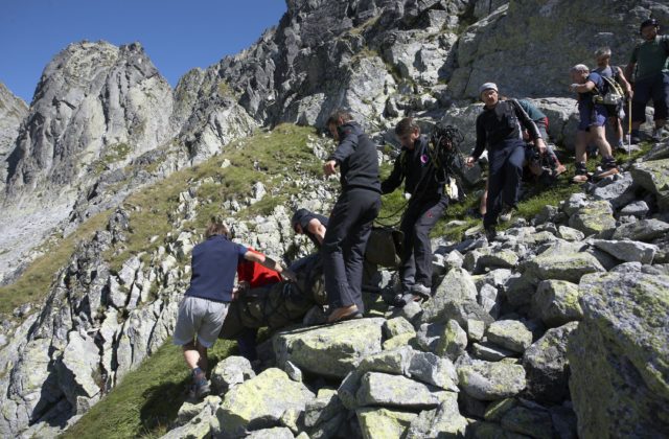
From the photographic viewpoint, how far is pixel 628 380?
203 cm

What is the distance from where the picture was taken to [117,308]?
16.1 m

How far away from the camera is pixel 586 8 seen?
1582 centimetres

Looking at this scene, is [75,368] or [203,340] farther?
[75,368]

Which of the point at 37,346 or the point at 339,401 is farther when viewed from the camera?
the point at 37,346

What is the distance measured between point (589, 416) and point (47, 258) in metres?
37.3

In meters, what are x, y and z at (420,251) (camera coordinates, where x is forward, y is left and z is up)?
(5.51, -1.27, -0.47)

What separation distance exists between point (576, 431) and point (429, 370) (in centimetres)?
118

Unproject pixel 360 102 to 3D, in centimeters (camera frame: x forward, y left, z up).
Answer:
(2792, -191, 869)

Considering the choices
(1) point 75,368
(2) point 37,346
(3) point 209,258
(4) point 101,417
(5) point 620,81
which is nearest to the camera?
(3) point 209,258

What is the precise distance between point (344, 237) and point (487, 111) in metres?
4.16

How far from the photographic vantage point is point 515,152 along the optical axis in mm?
6930

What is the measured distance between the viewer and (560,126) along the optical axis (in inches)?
458

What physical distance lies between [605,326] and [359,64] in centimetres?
3062

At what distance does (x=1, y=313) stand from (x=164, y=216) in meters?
13.4

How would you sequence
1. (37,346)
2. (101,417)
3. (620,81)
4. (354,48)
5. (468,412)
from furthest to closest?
1. (354,48)
2. (37,346)
3. (620,81)
4. (101,417)
5. (468,412)

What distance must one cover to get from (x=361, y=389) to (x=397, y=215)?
9108mm

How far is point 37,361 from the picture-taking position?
15445 mm

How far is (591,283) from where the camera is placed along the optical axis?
8.23 ft

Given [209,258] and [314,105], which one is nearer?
[209,258]

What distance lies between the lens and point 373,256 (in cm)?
613

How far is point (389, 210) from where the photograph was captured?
43.5 feet

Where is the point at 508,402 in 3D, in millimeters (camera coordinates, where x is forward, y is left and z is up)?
(2949, -1371, -1445)
